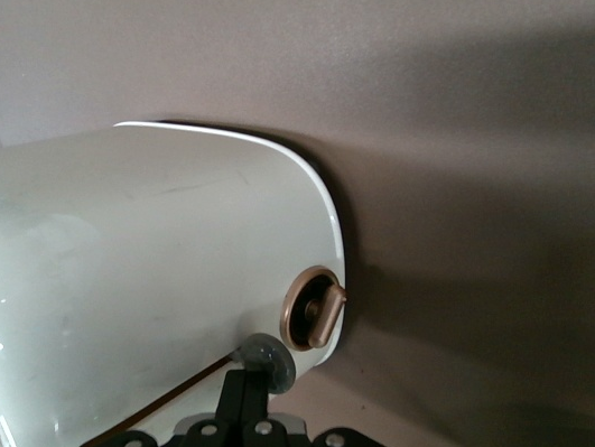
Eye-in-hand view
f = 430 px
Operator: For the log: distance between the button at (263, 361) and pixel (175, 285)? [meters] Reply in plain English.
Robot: As the crow flies, the button at (263, 361) to pixel (175, 285) is 0.043 metres.
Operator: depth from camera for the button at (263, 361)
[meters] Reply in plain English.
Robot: From where the picture was taken, the button at (263, 361) is about 0.155 metres away.
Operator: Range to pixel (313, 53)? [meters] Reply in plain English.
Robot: The distance between the lens and pixel (313, 53) is 0.207 metres.
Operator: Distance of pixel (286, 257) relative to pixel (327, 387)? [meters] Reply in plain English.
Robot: Measured in 3D, the distance from pixel (327, 387) to pixel (286, 257) is 0.129 metres.
